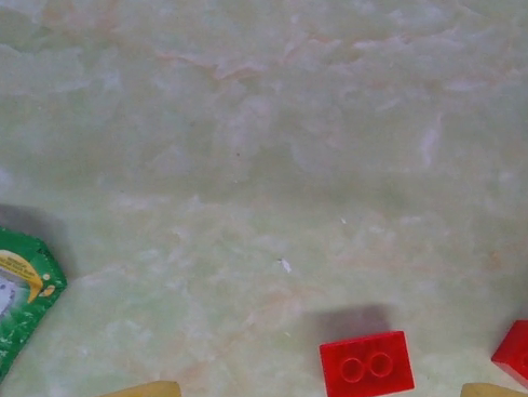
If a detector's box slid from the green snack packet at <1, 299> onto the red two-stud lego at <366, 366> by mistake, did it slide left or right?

Right.

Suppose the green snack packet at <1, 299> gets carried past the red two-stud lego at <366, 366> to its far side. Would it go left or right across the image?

Right.

